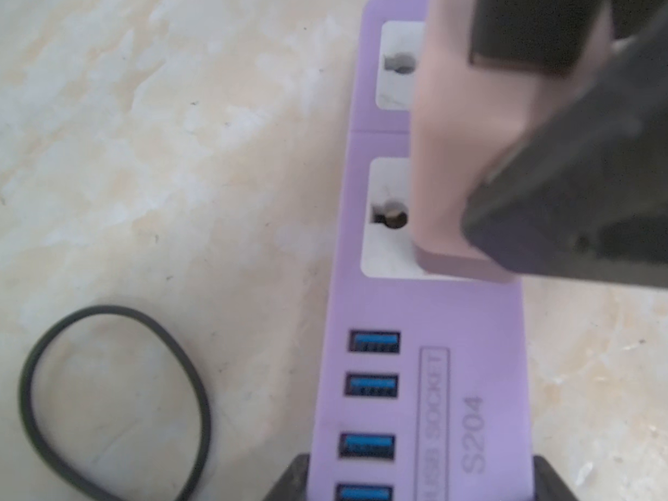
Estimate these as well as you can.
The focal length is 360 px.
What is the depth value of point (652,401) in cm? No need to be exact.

around 9 centimeters

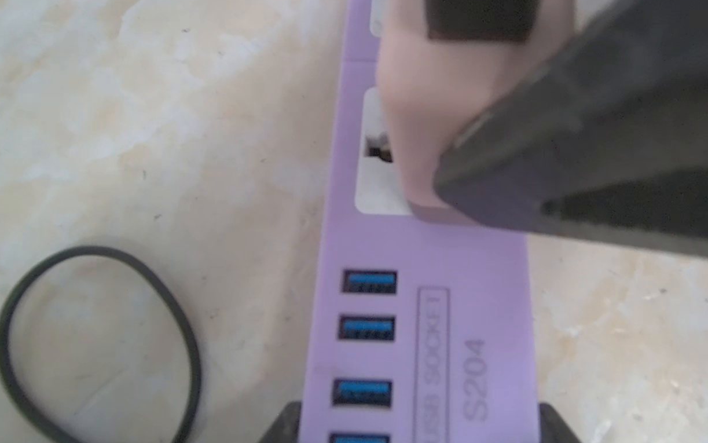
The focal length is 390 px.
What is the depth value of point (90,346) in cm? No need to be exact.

around 12 centimeters

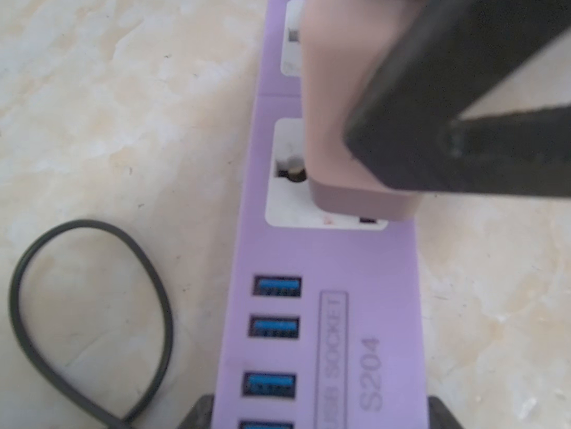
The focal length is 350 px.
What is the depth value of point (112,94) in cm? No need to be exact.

around 15 centimeters

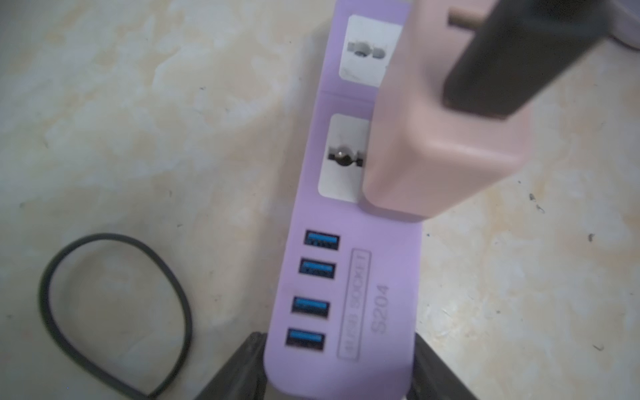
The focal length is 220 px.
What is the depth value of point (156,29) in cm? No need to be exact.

around 12 centimeters

